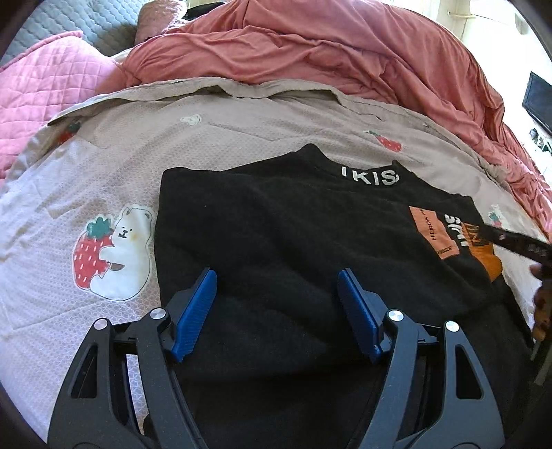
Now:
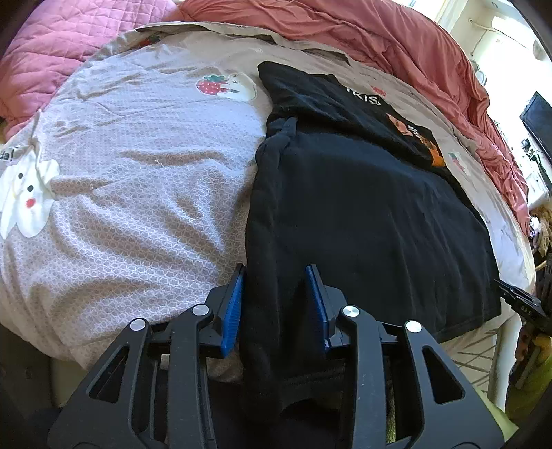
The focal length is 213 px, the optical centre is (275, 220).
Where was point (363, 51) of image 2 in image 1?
[356, 78]
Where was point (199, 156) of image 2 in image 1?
out of view
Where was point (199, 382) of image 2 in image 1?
on the gripper
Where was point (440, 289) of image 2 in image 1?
out of view
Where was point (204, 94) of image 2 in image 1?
[76, 284]
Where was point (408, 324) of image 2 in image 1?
on the gripper
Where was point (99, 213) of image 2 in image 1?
out of view
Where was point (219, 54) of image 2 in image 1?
[126, 151]
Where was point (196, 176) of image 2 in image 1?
out of view
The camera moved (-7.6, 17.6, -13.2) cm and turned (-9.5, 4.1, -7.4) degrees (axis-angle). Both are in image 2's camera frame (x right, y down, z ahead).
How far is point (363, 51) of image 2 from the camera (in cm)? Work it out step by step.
In image 1: (356, 78)
Lens distortion: too large to triangulate
Depth by eye: about 50.5 cm
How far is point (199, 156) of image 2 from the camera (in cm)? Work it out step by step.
In image 1: out of view, so can't triangulate
Depth by eye: about 15.9 cm
